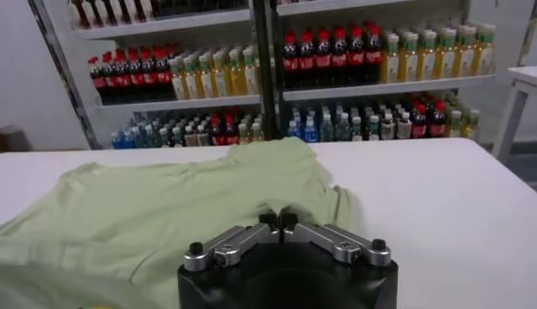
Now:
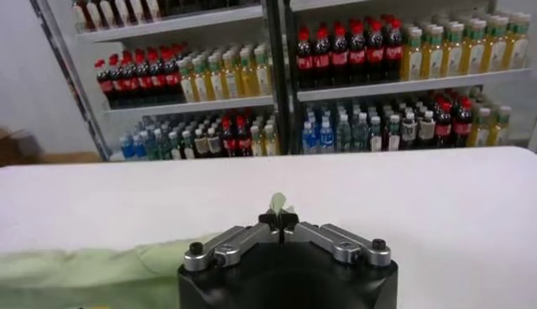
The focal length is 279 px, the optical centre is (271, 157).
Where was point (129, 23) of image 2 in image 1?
[123, 22]
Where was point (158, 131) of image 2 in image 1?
[149, 127]
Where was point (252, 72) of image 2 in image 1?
[240, 72]
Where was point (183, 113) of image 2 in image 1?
[173, 110]
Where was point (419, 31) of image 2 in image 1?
[397, 37]
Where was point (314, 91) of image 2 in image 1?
[299, 92]
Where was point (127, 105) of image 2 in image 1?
[119, 101]
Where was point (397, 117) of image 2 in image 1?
[376, 118]
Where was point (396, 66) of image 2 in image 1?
[375, 70]
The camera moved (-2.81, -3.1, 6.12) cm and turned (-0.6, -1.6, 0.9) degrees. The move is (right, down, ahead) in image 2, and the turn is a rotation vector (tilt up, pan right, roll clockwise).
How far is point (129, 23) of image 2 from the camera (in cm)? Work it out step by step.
Same point in image 1: (123, 22)
Lens distortion: small
Without the rotation = (123, 22) rotated by (0.6, 1.6, -0.9) degrees = (130, 23)
Parallax in x = 130 − 129 = 1 px, too small to triangulate
Depth by eye ≈ 122.6 cm
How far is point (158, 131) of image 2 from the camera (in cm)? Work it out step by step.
Same point in image 1: (149, 127)
Lens distortion: small
Without the rotation = (149, 127) rotated by (0.6, 1.6, -0.9) degrees = (158, 126)
Parallax in y = 126 − 131 = -5 px, too small to triangulate
Depth by eye ≈ 142.1 cm
